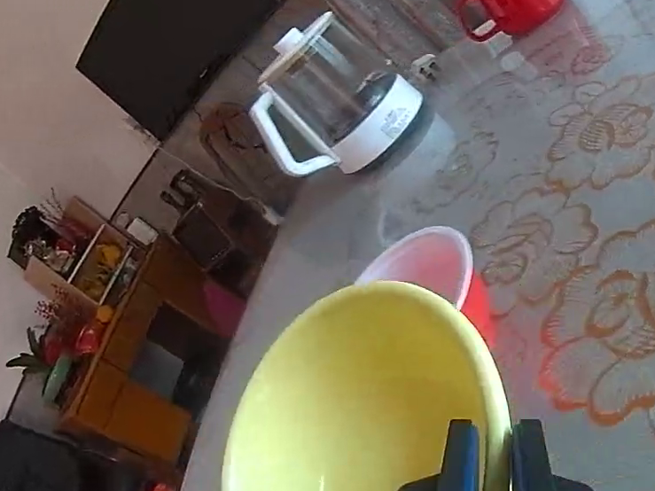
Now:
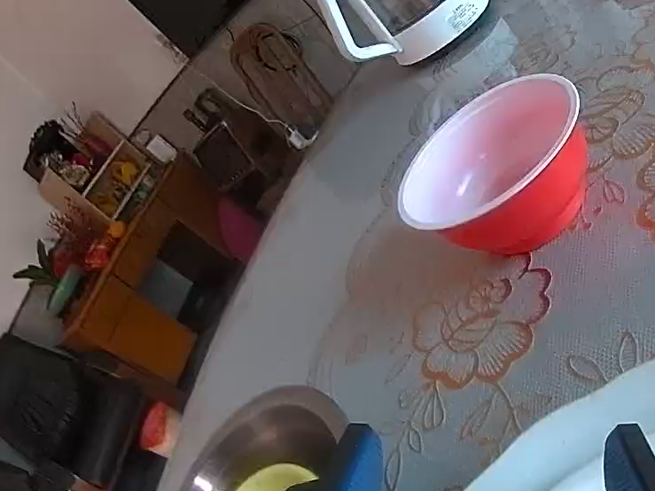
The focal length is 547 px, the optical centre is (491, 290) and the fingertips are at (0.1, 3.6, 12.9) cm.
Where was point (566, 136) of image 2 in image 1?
[463, 293]
